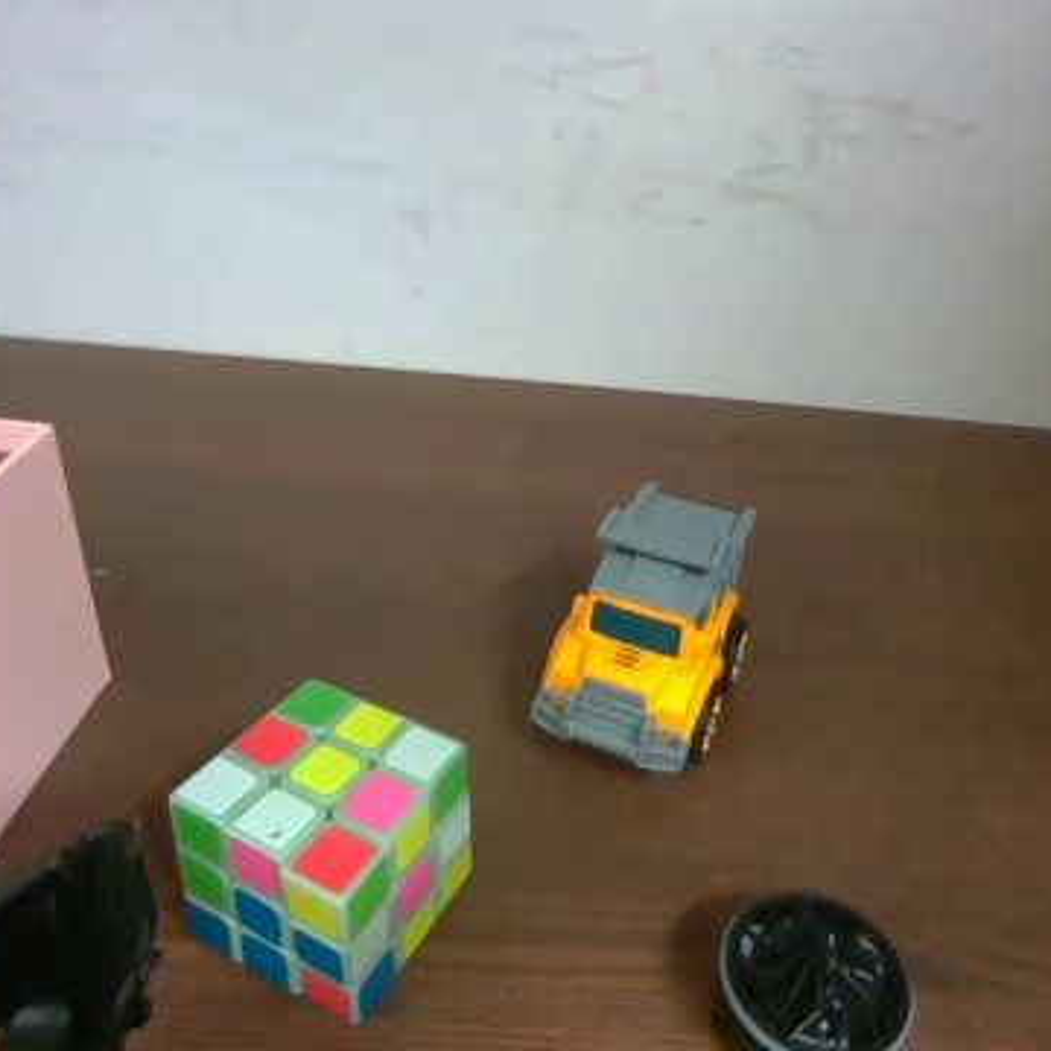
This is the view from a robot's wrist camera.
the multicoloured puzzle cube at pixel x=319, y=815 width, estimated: 7.7cm
